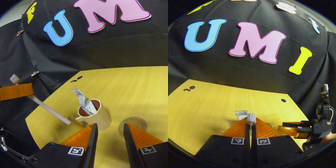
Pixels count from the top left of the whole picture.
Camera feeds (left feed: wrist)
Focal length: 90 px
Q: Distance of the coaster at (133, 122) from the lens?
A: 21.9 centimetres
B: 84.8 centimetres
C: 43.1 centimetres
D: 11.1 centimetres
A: A
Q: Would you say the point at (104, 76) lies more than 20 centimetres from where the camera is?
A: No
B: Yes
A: B
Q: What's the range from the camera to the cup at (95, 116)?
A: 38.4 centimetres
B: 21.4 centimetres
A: B
